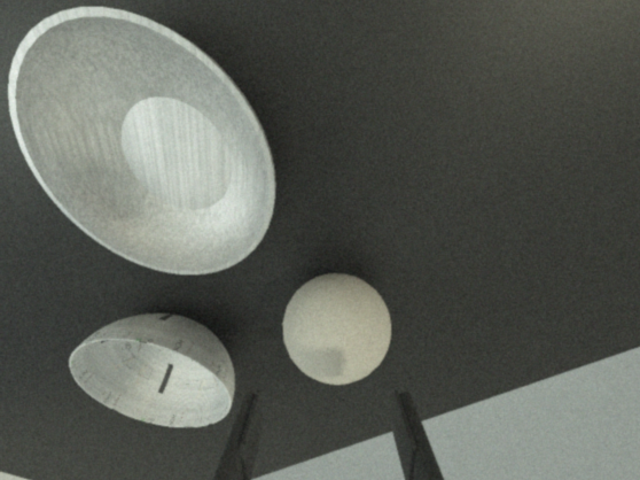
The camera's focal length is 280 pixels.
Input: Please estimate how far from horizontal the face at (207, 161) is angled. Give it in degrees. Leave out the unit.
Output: 0
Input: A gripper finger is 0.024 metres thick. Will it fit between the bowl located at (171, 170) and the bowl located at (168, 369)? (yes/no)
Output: yes
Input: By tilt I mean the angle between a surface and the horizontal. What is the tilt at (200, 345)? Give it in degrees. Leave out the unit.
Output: 76
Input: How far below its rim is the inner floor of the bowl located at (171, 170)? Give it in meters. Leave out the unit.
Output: 0.025
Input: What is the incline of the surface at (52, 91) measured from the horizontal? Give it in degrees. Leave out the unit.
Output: 50
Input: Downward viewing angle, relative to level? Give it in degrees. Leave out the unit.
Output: 59
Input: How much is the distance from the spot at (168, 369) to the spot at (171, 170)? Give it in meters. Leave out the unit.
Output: 0.191
